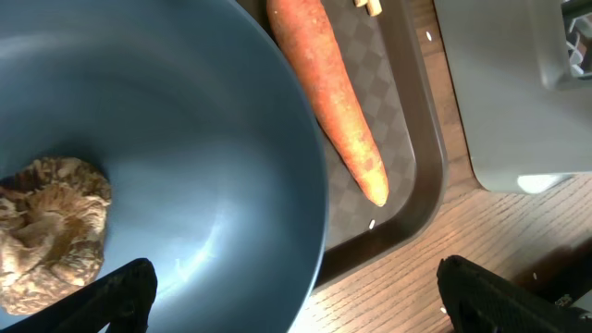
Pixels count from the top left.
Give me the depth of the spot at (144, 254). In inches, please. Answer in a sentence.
The estimated depth of the spot at (144, 254) from the camera is 6.0 in.
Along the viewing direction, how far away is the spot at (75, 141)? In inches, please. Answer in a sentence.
The estimated depth of the spot at (75, 141) from the camera is 5.6 in.
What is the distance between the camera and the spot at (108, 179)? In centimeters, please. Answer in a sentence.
The camera is separated from the spot at (108, 179) by 14.7 cm.
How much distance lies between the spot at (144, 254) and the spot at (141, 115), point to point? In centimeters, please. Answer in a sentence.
The spot at (144, 254) and the spot at (141, 115) are 7.1 cm apart.
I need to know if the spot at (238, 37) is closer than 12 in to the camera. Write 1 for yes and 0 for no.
1
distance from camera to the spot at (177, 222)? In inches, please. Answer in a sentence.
The camera sees the spot at (177, 222) at a depth of 6.2 in.
